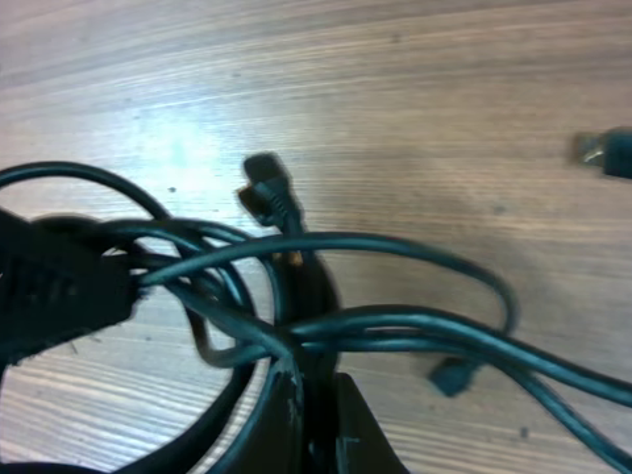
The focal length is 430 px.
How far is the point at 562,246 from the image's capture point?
0.844ft

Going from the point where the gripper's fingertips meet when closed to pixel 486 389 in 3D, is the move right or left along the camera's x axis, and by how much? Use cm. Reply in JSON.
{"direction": "right", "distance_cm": 10.6}

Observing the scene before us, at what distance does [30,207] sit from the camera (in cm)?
40.1

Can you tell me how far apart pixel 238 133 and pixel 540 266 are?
0.234m

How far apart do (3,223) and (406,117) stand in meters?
0.243

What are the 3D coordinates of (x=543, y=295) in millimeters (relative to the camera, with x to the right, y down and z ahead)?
(140, 36, 259)

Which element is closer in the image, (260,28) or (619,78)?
(619,78)

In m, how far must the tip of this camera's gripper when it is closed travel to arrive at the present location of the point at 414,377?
0.205

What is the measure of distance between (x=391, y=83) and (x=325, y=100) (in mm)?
49

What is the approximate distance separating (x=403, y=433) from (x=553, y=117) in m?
0.225

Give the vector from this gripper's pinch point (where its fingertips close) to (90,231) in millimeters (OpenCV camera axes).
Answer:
(-74, -37, 44)

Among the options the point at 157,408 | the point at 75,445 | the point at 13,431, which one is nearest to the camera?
the point at 157,408

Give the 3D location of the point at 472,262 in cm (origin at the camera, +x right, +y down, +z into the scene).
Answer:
(9.9, 1.6, 26.9)

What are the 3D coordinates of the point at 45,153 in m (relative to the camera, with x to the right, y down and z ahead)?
(-0.254, -0.079, 0.401)

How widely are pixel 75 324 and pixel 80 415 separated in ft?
0.995

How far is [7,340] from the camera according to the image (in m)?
0.116

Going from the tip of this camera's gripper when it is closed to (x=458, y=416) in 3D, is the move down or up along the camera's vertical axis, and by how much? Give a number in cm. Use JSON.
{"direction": "down", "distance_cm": 8.0}

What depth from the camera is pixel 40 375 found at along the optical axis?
1.264 feet

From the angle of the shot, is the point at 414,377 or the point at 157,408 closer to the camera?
the point at 414,377

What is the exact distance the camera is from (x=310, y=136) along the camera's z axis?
0.316m

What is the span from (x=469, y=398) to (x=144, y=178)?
30.1 centimetres

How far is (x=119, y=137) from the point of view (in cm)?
37.3

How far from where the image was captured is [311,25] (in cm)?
32.1

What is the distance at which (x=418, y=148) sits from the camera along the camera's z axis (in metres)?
0.290

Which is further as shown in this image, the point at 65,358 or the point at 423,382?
the point at 65,358

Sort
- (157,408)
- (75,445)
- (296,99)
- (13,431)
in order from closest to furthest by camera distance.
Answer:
(296,99), (157,408), (75,445), (13,431)

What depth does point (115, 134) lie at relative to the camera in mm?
375
